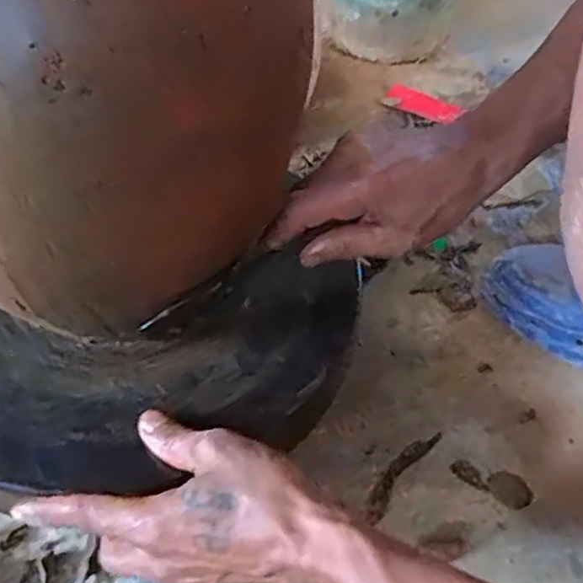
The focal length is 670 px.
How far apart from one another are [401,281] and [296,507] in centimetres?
31.7

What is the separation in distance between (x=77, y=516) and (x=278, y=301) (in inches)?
7.50

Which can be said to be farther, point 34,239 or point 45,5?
point 34,239

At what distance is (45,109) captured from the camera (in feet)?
0.868

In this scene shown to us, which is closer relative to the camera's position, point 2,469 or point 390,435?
point 2,469

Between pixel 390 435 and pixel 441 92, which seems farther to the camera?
pixel 441 92

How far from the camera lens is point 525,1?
3.294ft

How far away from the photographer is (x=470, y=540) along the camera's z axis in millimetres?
459

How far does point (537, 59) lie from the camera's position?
1.383 feet

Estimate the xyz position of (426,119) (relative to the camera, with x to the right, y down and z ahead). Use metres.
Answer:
(0.164, -0.209, 0.798)

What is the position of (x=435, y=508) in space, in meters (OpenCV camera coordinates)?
(0.102, 0.152, 0.474)

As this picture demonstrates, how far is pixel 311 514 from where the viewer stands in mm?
336

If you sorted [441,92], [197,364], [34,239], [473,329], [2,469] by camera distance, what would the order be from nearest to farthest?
[34,239], [2,469], [197,364], [473,329], [441,92]

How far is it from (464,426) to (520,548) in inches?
3.78

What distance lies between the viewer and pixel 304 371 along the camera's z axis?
44.0cm

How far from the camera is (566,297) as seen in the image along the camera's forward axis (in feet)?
1.770

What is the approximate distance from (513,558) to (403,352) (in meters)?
0.180

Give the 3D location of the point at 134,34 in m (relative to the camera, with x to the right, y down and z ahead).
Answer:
(-0.062, -0.102, 0.263)

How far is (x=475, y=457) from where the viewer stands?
0.502 meters

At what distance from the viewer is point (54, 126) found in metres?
0.270

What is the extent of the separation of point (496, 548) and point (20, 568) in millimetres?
315

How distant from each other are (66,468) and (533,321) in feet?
1.241

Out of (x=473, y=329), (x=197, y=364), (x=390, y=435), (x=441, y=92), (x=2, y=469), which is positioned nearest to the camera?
(x=2, y=469)
